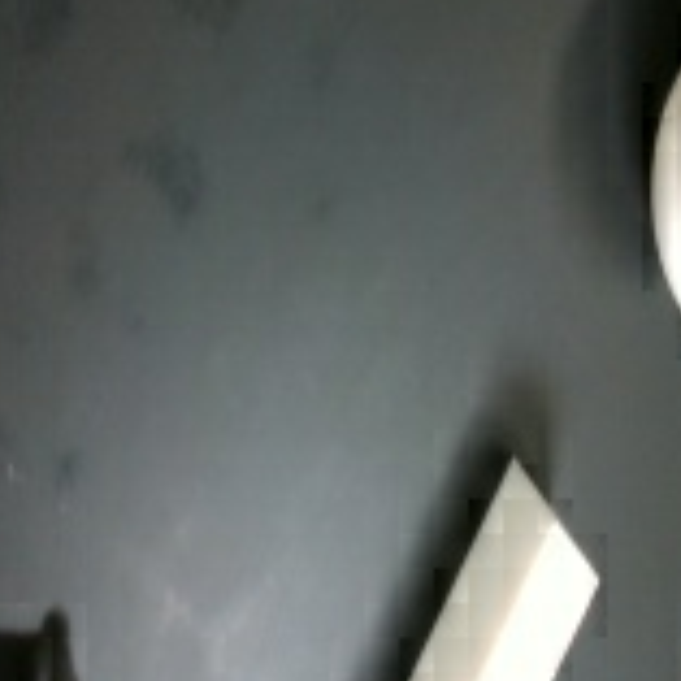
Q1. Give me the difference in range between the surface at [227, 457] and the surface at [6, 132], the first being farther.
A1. 29 mm

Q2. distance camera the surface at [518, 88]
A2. 220 mm

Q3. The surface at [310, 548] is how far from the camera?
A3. 231 mm

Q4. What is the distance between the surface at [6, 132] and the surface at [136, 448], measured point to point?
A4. 63 mm

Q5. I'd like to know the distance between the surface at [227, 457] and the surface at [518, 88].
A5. 115 mm

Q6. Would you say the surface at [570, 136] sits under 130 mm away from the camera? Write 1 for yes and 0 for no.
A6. 0

